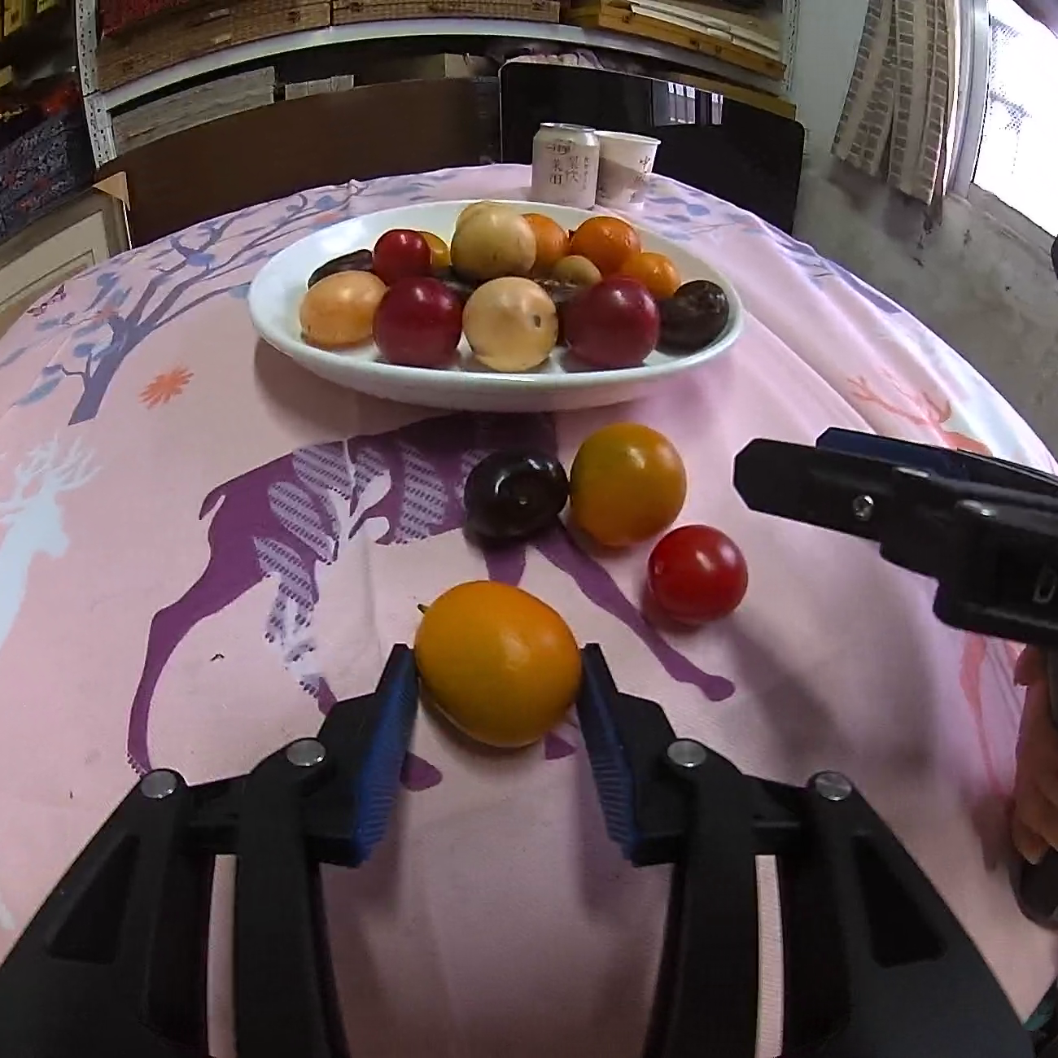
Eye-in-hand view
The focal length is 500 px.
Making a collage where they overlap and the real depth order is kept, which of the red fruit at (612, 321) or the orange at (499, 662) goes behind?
the red fruit

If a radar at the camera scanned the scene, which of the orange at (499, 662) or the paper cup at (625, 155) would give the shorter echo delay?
the orange

